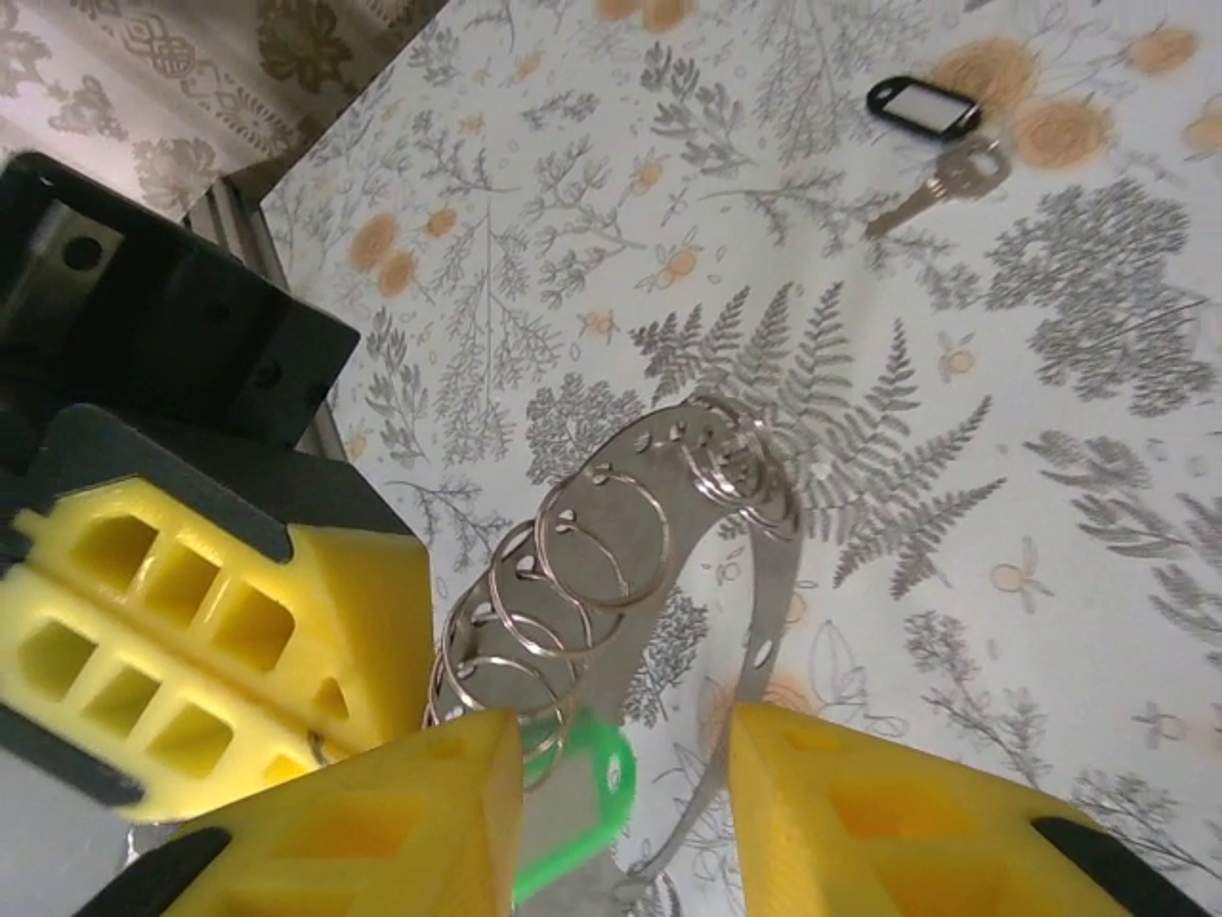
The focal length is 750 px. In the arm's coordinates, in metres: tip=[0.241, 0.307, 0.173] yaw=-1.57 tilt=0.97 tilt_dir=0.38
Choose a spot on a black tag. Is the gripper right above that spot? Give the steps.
Black tag: at (930, 106)
Spot straight below the gripper: (879, 774)
Error right in the picture ≈ 0.060 m
Error up in the picture ≈ 0.233 m
Picture right, in the arm's axes = (cos(yaw), sin(yaw)) = (cos(-1.57), sin(-1.57)) = (0.001, -1.000)
Picture up, in the arm's axes = (-sin(yaw), cos(yaw)) = (1.000, 0.001)
Move = error right × picture right + error up × picture up = 0.060 × (0.001, -1.000) + 0.233 × (1.000, 0.001) = (0.233, -0.060) m
Goal = tip + move = (0.241, 0.307) + (0.233, -0.060) = (0.474, 0.247) m
Length of the move = √(0.233² + (-0.060)²) = 0.241 m
Lined up (within 0.02 m)? 0.241 ≥ 0.02, so no
